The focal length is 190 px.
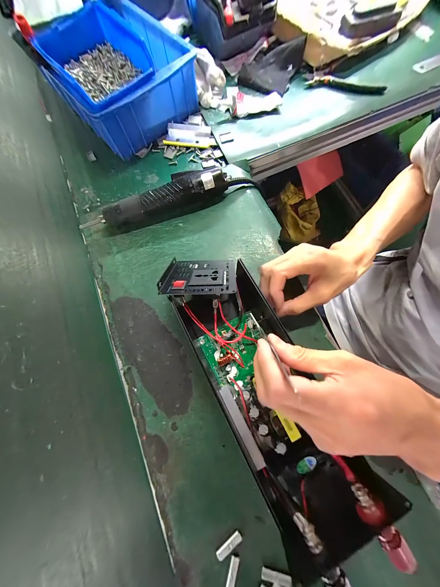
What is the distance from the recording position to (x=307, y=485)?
171mm

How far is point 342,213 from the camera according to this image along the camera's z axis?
40.44 inches

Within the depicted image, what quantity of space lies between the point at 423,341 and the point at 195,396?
0.334 metres

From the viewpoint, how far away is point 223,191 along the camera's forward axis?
319mm

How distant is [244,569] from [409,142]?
120.8 centimetres

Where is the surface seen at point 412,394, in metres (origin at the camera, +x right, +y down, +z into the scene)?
(0.138, 0.072, 0.138)

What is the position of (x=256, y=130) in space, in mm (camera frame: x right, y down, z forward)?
(73, -325, 385)

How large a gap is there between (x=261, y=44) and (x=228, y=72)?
82 millimetres

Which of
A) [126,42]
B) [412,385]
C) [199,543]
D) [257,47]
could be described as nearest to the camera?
[412,385]

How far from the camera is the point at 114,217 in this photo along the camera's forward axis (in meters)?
0.294

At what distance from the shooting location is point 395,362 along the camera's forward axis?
326 mm

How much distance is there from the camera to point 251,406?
0.717ft

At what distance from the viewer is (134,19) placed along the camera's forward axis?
0.328 metres

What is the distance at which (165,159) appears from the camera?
354mm

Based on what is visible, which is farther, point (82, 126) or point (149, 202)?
point (82, 126)

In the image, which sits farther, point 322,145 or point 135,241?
point 322,145

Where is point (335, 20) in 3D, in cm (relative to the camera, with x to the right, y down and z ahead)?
(22.4, -53.1, 37.6)

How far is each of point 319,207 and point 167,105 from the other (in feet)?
3.004

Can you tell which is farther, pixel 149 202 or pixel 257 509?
pixel 149 202

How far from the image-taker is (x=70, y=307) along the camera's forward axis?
0.742 metres

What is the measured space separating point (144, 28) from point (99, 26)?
88 millimetres

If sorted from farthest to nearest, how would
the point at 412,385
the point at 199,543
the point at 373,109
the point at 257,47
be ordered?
the point at 257,47, the point at 373,109, the point at 199,543, the point at 412,385

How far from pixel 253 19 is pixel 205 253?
43.3 centimetres
